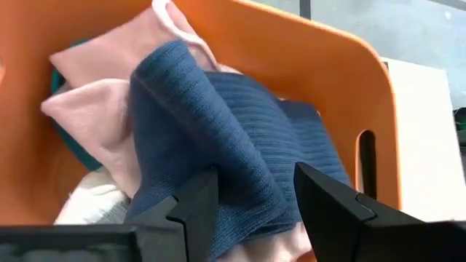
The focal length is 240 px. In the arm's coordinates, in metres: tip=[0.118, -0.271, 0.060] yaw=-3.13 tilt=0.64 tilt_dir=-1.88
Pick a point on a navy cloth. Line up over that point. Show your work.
Navy cloth: at (247, 175)
Spot straight below the gripper: (260, 170)
Offset right in the image ≈ -0.009 m
Offset up in the image ≈ -0.003 m
Image right, in the arm's axes = (cos(yaw), sin(yaw)) = (cos(-3.13), sin(-3.13)) = (-1.000, -0.012)
Image up, in the arm's axes = (-sin(yaw), cos(yaw)) = (0.012, -1.000)
Move = offset right × image right + offset up × image up = -0.009 × (-1.000, -0.012) + (-0.003) × (0.012, -1.000) = (0.009, 0.003) m
Target = tip + move = (0.118, -0.271) + (0.009, 0.003) = (0.127, -0.268) m
Distance to move = √(0.009² + 0.003²) = 0.009 m
Lined up already (within 0.02 m)? 0.009 < 0.02, so yes
